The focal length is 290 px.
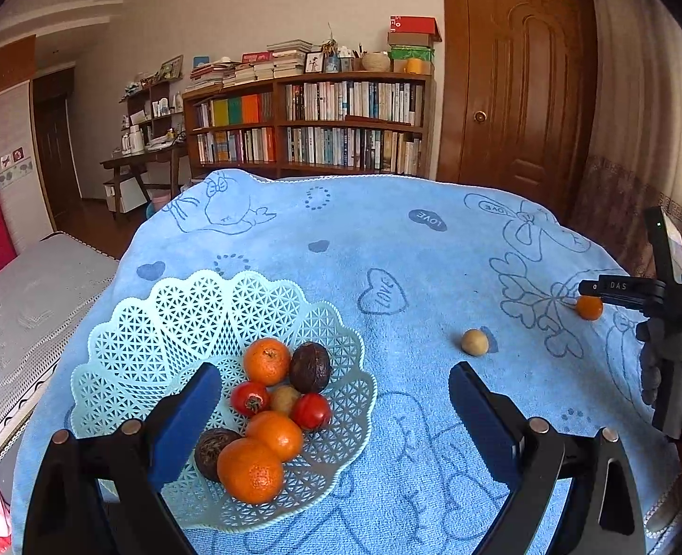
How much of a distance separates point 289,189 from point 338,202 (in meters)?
0.108

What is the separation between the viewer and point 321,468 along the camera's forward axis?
141mm

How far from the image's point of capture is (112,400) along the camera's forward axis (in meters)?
0.149

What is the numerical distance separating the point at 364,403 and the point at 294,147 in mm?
1633

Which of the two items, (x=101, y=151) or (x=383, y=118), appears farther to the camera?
(x=101, y=151)

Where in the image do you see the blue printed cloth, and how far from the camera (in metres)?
(383, 240), 0.422 metres

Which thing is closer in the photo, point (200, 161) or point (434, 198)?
point (434, 198)

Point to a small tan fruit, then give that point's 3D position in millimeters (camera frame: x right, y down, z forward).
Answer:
[475,342], at (126, 60, 247)

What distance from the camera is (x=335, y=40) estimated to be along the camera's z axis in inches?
45.33

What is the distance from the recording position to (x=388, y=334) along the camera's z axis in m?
0.275

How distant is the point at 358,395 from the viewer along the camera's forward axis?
7.12 inches

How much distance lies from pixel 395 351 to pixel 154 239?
32.2 cm

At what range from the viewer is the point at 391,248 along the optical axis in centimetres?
40.6

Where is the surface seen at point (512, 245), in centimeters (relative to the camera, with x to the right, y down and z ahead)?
(29.4, -5.6, 43.2)

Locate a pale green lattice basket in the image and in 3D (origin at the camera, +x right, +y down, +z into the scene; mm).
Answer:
(157, 335), at (-162, 50, 216)

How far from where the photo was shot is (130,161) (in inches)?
71.29

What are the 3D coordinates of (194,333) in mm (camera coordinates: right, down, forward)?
(-134, 51, 238)

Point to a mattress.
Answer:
(20, 302)

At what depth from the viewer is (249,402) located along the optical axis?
0.179 meters

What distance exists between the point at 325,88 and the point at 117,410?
1.590 meters

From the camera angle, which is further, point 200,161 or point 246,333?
point 200,161
